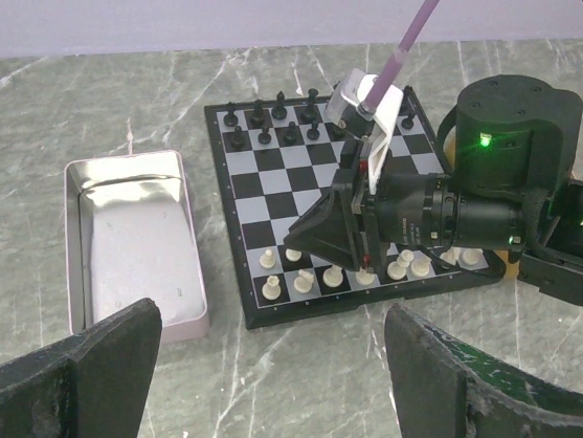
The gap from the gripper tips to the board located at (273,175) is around 15 in.
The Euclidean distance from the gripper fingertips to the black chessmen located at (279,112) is 18 in.
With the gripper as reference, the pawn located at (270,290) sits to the left.
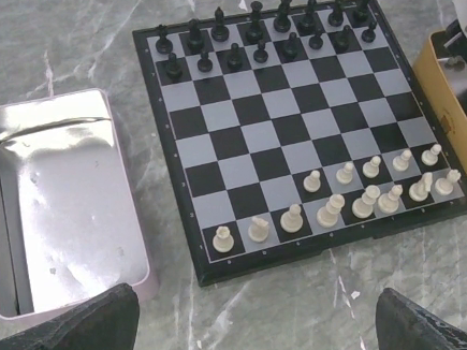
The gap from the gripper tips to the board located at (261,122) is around 13 in.
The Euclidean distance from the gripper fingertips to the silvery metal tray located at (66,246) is 12 in.
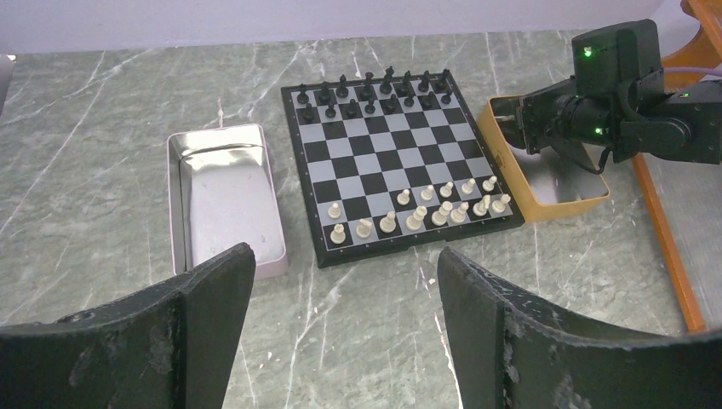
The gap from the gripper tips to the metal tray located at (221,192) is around 15 in.
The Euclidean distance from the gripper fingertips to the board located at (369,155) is 15 in.
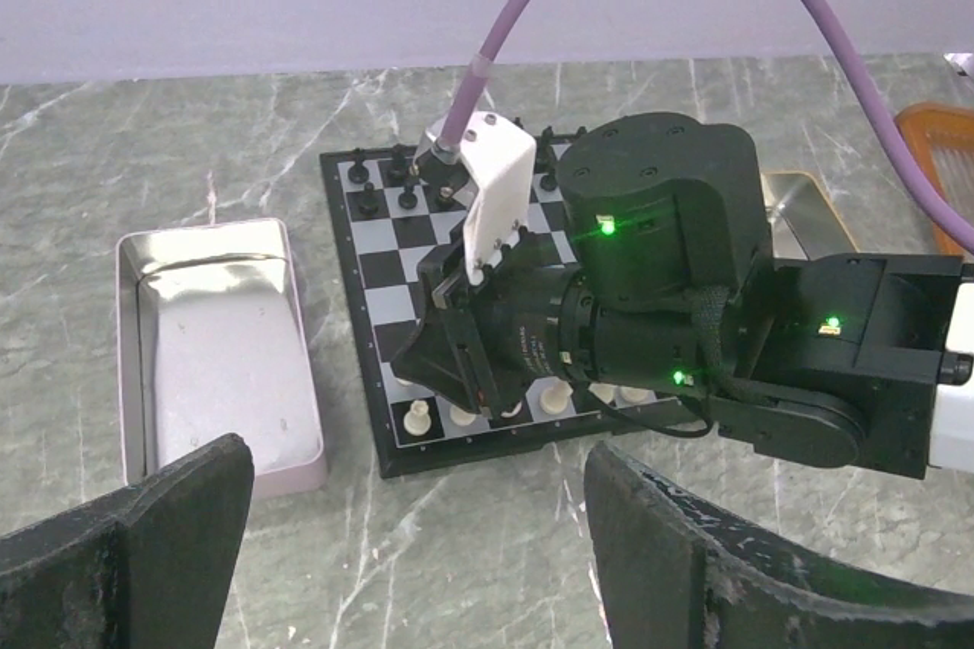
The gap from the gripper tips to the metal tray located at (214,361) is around 14 in.
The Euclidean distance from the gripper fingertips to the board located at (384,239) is 15 in.
